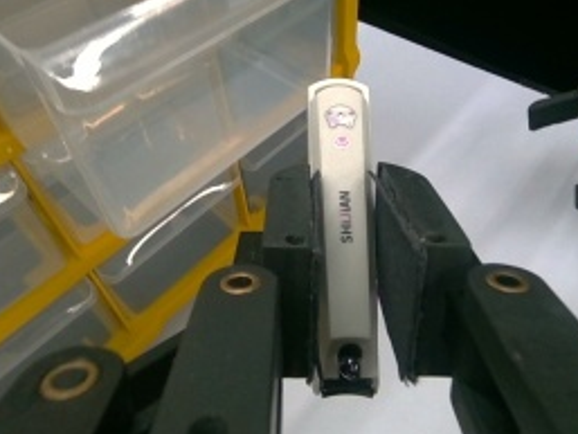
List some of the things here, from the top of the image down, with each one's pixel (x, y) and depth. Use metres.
clear plastic drawer: [289, 147], 0.411 m
clear plastic drawer: [154, 261], 0.343 m

